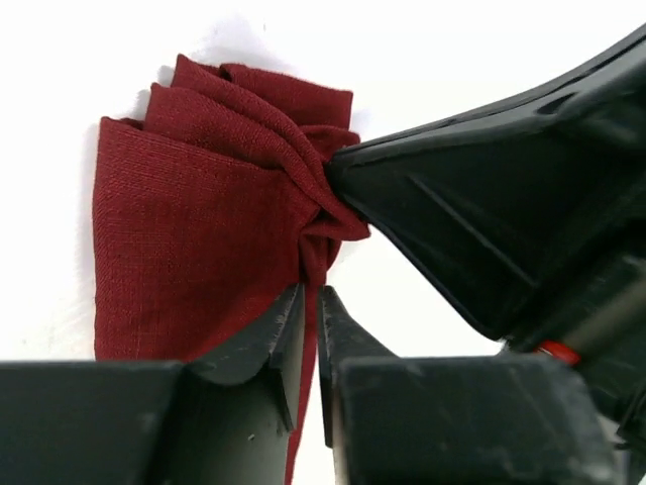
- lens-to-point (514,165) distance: 10 cm
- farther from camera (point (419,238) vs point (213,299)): Point (213,299)
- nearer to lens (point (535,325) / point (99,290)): Point (535,325)
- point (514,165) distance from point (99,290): 14 cm
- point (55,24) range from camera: 12 cm
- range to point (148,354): 14 cm
